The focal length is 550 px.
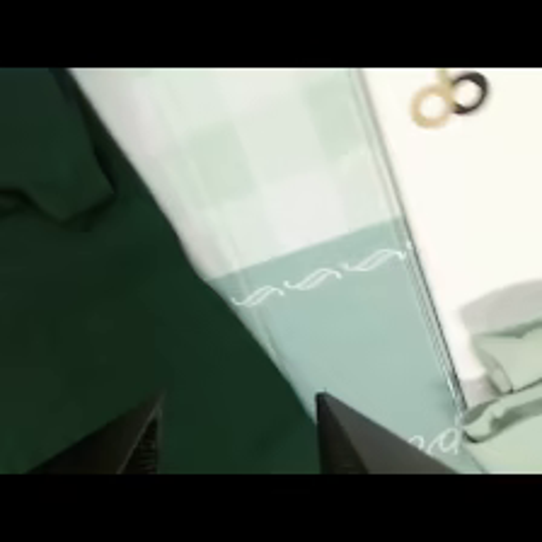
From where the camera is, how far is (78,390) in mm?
412

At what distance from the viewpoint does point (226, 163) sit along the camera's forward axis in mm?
323

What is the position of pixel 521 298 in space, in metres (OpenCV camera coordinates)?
(0.160, -0.001, 0.311)

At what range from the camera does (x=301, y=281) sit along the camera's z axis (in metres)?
0.342

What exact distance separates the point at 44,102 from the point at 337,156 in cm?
18.1

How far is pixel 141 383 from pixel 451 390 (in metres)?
0.208

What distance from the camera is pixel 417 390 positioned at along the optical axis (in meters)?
0.352

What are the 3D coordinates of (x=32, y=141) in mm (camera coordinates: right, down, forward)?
(-129, -101, 353)

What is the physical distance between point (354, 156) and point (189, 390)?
19.4 centimetres

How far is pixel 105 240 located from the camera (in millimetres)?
367

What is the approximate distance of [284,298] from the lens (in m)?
0.349

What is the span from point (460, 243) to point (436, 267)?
19 mm

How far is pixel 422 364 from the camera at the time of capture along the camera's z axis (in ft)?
1.128

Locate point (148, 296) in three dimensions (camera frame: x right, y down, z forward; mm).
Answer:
(-59, -3, 376)

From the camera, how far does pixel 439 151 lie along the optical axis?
291 millimetres

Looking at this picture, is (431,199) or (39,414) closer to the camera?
(431,199)

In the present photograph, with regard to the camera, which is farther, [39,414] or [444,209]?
[39,414]

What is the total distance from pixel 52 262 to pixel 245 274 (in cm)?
13.9

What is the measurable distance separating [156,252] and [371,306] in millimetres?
141

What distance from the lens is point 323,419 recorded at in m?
0.184
